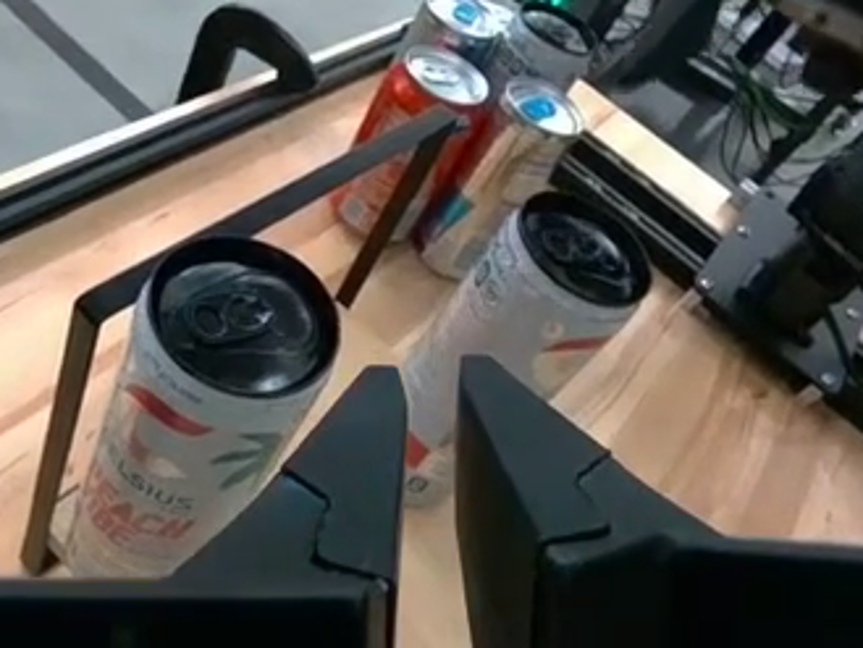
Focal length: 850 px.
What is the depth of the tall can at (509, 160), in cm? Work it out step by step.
Actual size ≈ 14.2 cm
Endpoints: (436, 271), (556, 90)
Apparent size = √((556 − 436)² + (271 − 90)²) = 217 px
Distance = focal length × actual size / apparent size = 850 × 14.2 / 217 = 55.6 cm
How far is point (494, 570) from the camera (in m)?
0.076
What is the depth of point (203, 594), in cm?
3.5
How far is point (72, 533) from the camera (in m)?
0.316
